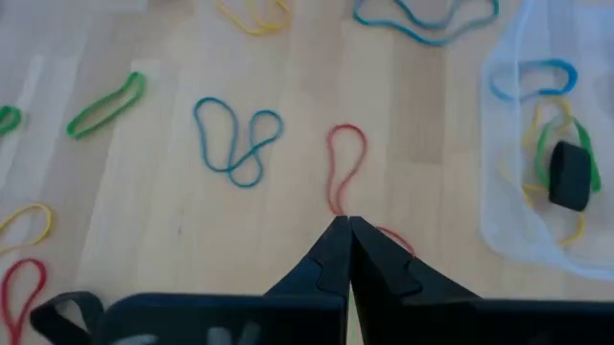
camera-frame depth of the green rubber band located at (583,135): 25.5 cm.
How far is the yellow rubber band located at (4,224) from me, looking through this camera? 24.9 cm.
